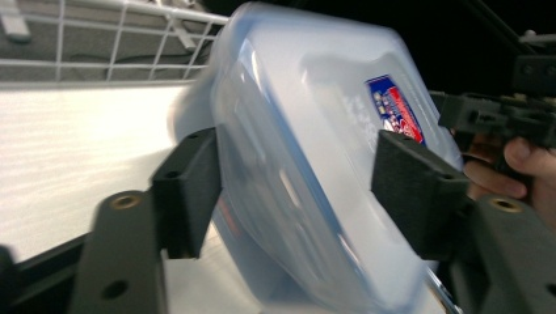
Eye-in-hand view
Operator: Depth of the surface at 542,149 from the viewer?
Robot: 0.214 metres
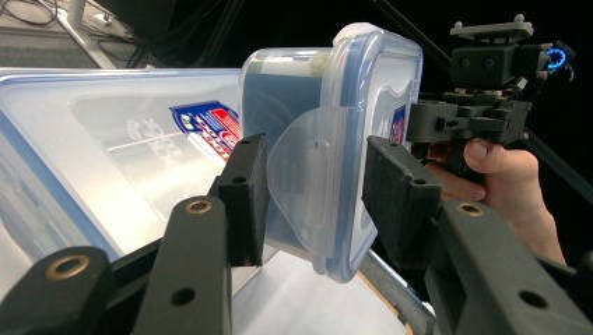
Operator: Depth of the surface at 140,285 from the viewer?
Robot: 0.063 metres
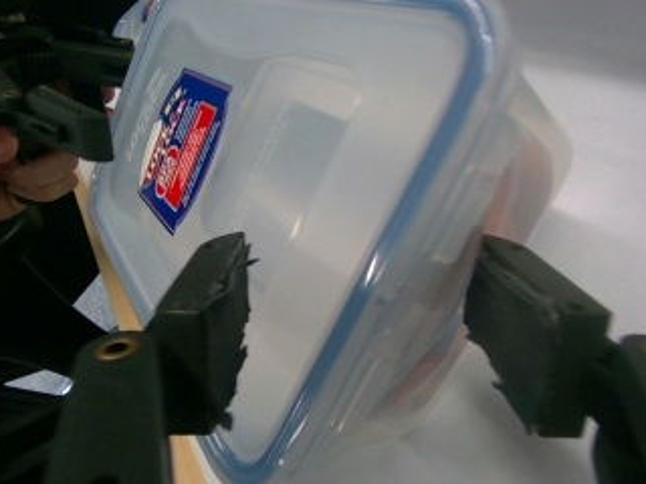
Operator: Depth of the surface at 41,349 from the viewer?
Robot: 0.489 metres
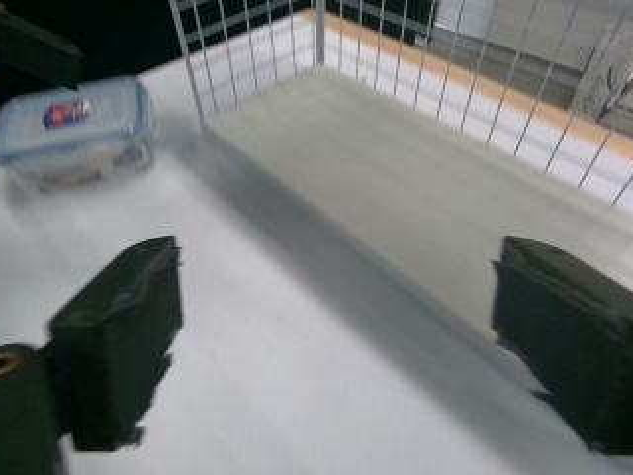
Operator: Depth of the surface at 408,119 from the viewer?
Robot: 0.402 metres
